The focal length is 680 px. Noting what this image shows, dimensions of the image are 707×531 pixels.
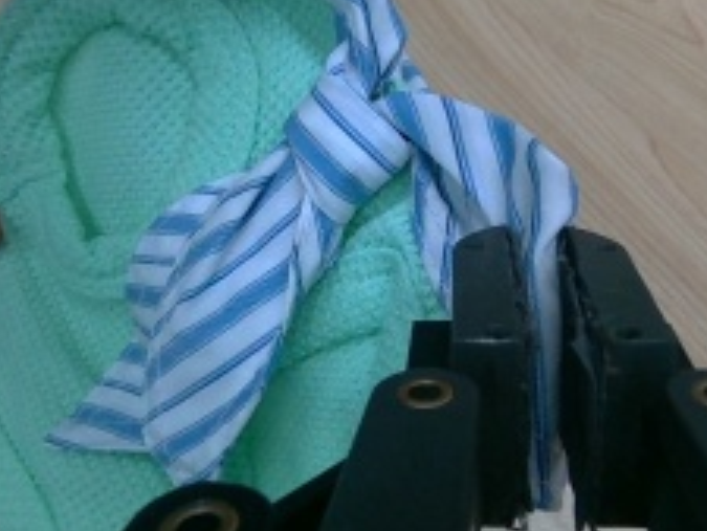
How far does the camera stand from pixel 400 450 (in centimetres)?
6.2

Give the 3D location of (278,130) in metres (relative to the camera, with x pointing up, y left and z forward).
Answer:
(0.025, 0.013, 0.129)

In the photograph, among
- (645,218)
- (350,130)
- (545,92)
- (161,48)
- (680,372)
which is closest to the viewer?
(680,372)

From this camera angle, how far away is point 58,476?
14.0 cm

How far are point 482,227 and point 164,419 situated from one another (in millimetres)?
57

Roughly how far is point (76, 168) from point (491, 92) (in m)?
0.134

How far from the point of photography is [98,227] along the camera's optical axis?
14.5 centimetres

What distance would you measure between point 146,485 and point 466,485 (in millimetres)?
88

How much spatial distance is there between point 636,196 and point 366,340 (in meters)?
0.134

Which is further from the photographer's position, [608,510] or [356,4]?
[356,4]

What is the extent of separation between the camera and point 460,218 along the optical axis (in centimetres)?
9.9

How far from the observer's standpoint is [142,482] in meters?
0.130

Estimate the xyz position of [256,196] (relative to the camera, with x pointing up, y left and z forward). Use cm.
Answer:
(1.1, 1.5, 11.5)

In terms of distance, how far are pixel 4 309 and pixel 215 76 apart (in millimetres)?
67

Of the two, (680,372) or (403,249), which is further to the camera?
(403,249)

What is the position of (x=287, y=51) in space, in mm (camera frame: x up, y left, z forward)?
(40, 12, 131)

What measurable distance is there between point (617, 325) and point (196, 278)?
67 mm

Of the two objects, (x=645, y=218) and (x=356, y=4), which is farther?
(x=645, y=218)

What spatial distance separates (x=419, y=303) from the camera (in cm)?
10.2

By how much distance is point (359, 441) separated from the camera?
0.208 ft

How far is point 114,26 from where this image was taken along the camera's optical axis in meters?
0.139

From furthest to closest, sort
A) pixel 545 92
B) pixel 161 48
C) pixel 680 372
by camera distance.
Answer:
pixel 545 92 > pixel 161 48 > pixel 680 372

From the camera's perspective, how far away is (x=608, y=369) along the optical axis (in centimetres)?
7.0
